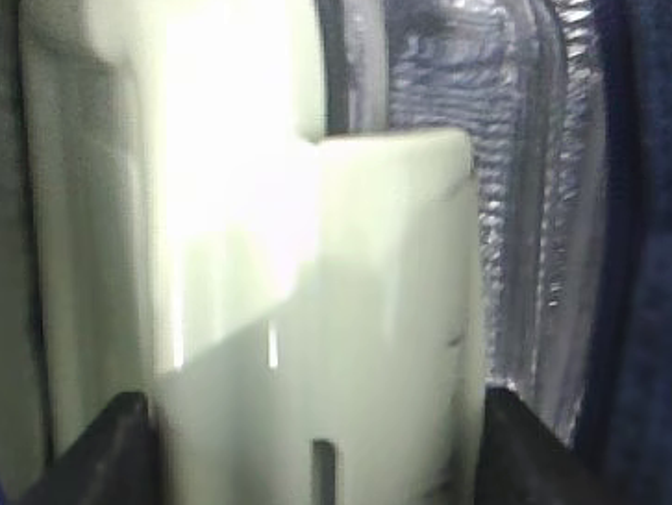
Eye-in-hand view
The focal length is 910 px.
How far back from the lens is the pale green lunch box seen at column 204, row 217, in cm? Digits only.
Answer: 9.5
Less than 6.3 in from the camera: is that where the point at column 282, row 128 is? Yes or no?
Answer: Yes.
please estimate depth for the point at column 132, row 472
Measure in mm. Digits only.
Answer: 98
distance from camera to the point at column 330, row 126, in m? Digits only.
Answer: 0.095
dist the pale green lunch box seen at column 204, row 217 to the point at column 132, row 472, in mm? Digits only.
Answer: 29
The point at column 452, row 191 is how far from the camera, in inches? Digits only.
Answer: 3.8
